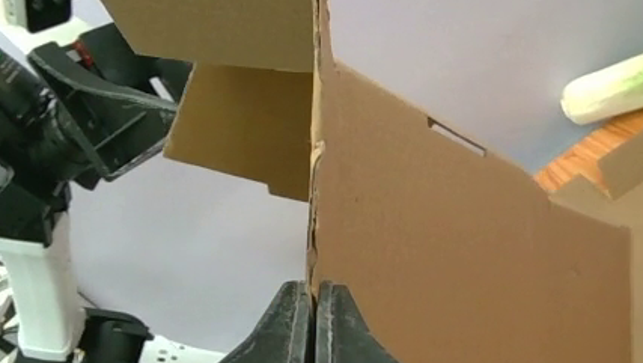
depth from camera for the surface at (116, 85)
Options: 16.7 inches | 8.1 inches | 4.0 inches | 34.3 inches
16.7 inches
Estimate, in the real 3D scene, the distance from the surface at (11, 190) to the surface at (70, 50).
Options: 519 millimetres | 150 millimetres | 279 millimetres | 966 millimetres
150 millimetres
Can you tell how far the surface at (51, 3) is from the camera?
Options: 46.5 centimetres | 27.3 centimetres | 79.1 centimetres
46.5 centimetres
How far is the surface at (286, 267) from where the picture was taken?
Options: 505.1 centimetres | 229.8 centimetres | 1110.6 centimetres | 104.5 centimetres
104.5 centimetres
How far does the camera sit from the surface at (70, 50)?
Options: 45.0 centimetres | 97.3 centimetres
45.0 centimetres
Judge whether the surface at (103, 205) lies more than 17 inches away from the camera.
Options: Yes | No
Yes
